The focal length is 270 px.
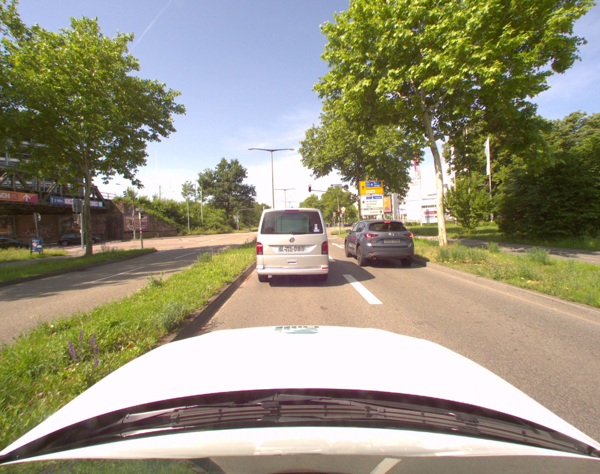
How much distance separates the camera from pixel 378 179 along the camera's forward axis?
1037 inches

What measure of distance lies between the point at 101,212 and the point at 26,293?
44360 mm

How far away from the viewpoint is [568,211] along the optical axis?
14.0 meters

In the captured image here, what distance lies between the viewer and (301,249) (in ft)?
22.0

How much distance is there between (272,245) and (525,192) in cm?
1645

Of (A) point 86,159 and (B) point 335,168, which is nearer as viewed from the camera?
(A) point 86,159

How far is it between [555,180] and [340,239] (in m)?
16.2

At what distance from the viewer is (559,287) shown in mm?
5511

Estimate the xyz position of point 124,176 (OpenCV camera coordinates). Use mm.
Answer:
(-12148, -4146, 18342)

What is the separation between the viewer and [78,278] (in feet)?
31.3

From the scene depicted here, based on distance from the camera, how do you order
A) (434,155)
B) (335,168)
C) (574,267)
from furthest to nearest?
1. (335,168)
2. (434,155)
3. (574,267)

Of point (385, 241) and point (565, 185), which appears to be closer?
point (385, 241)

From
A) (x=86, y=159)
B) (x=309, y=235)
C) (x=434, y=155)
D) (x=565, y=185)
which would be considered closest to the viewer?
(x=309, y=235)

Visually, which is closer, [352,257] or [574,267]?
[574,267]

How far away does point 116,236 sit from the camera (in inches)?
1724

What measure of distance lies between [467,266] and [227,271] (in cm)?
702

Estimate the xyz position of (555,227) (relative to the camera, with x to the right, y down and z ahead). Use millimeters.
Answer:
(13061, -496, 14379)

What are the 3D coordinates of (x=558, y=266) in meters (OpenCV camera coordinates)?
(7.47, 0.82, 8.19)

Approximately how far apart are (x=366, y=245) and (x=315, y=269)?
3.27 meters

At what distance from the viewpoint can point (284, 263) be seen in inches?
258

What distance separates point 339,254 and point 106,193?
4519 cm

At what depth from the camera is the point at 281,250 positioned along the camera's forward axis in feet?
21.1

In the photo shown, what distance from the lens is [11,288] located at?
27.3 ft
